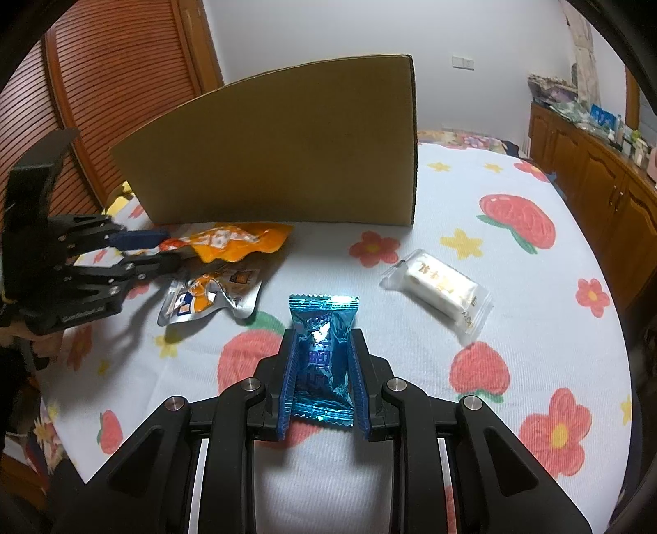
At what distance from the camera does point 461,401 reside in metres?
0.065

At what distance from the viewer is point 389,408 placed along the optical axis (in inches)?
2.78

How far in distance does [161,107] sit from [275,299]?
1.153 m

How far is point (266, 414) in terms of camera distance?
0.224 ft

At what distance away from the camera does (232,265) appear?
0.180 m

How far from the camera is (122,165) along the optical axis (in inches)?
7.82

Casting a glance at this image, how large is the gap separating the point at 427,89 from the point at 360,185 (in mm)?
1945

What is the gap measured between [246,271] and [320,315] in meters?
0.076

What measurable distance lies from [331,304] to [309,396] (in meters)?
0.048

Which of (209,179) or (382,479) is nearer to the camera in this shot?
(382,479)

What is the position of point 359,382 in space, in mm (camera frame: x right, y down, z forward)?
(13, 39, 82)

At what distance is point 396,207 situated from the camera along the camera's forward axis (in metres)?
0.172

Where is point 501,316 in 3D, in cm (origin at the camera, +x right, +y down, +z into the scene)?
(10.5, 2.6, 11.9)

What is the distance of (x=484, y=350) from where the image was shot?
109 mm

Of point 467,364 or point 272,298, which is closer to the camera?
point 467,364

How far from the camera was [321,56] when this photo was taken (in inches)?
54.57

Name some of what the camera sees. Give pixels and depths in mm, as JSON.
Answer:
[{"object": "cardboard box", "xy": [287, 151], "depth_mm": 157}, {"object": "blue foil packet", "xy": [322, 353], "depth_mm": 113}]

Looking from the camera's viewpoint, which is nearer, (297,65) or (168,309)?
(297,65)
